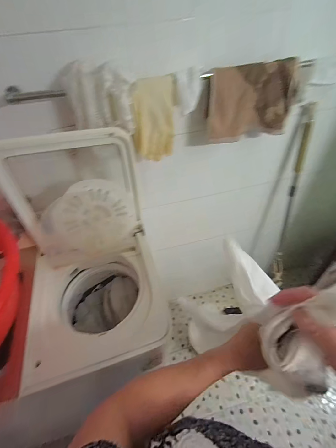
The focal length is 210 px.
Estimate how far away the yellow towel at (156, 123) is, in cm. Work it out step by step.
Endpoints: (151, 77), (157, 161)
Actual size ≈ 24.0 cm
Size in pixels = √((157 - 151)² + (161 - 77)²) = 84 px
Distance from the camera = focal length × actual size / size in pixels = 210 × 24.0 / 84 = 60.0 cm
